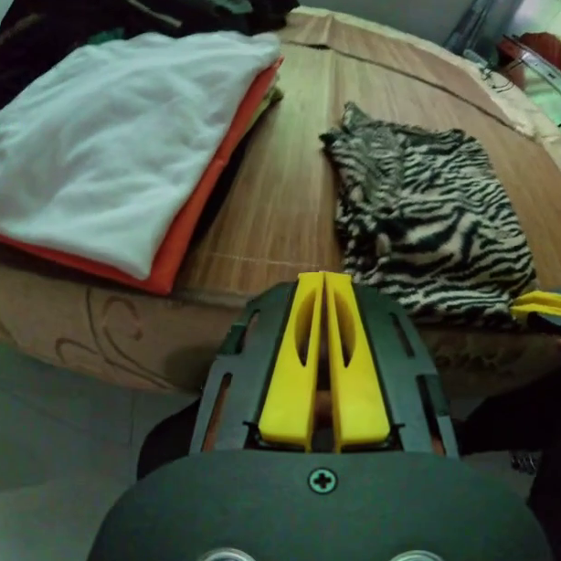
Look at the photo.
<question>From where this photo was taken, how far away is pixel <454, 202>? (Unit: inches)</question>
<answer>about 13.9 in</answer>
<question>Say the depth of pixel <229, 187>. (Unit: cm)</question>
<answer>about 37.8 cm</answer>
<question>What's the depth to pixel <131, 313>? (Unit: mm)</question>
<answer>about 305 mm</answer>
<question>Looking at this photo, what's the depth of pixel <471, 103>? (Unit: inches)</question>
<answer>about 30.0 in</answer>
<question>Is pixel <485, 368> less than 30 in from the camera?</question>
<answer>yes</answer>
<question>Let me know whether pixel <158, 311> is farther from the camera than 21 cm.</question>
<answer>yes</answer>
